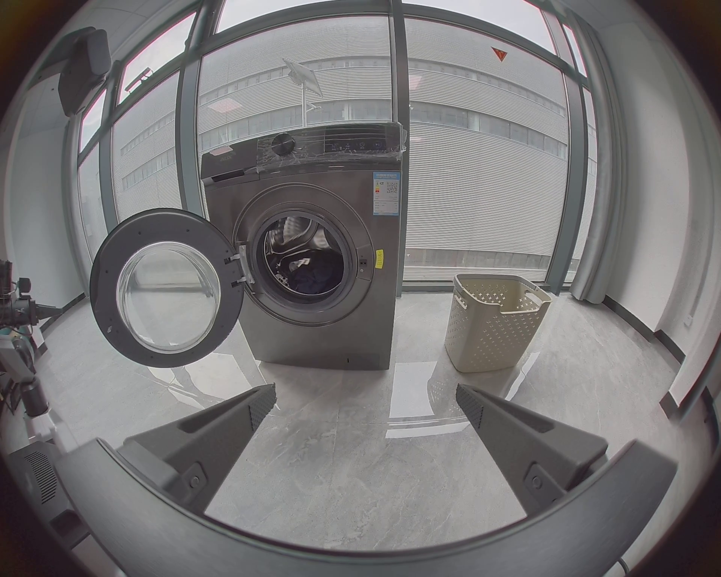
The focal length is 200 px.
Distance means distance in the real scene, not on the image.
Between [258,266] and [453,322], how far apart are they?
0.77 m

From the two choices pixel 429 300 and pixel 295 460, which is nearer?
pixel 295 460

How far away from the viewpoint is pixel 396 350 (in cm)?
87.4

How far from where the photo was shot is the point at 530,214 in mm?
1148

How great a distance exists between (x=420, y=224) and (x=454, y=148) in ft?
1.78

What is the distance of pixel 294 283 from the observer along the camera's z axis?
65.6cm

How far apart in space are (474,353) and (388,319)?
1.239 feet

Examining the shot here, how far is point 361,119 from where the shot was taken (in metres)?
0.95

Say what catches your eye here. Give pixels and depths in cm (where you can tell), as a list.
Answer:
- tripod stand (19,353)
- drum (303,259): 62.9 cm

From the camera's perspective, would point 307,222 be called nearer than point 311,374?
Yes

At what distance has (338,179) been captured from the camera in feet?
1.48

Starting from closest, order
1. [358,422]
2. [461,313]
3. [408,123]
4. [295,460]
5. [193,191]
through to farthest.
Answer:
[295,460] < [358,422] < [461,313] < [408,123] < [193,191]

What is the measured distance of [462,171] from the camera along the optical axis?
105.1 cm

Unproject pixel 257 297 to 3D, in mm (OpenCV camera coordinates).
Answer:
(-367, 33, 634)

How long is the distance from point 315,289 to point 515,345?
2.668 feet

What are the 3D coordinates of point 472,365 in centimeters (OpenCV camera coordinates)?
(44.8, 31.7, 69.6)

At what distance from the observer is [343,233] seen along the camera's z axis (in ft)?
1.72

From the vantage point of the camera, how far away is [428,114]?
89.2 centimetres
